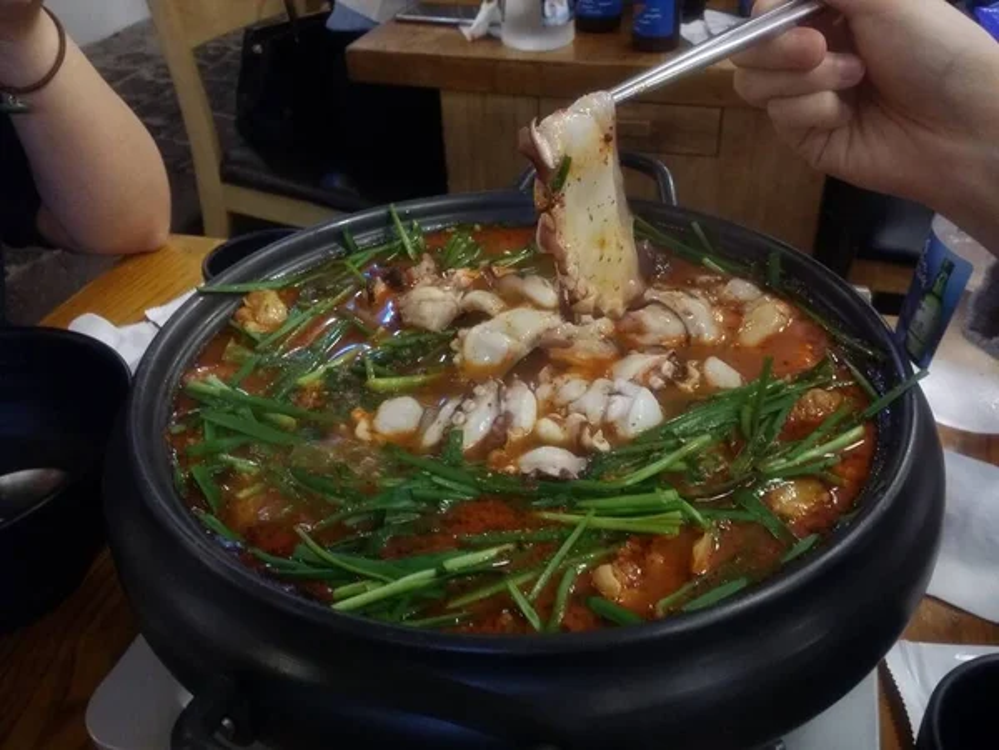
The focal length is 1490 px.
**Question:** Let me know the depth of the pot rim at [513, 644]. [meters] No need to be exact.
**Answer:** 0.52 m

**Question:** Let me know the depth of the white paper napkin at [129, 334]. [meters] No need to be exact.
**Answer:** 0.81 m

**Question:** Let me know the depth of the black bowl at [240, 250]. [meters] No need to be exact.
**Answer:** 0.79 m

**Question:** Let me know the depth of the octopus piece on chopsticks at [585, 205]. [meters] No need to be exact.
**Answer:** 0.71 m

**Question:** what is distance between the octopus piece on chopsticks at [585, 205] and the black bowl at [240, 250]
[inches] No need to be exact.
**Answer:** 8 in

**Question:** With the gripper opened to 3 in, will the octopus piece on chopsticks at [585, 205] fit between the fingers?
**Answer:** yep

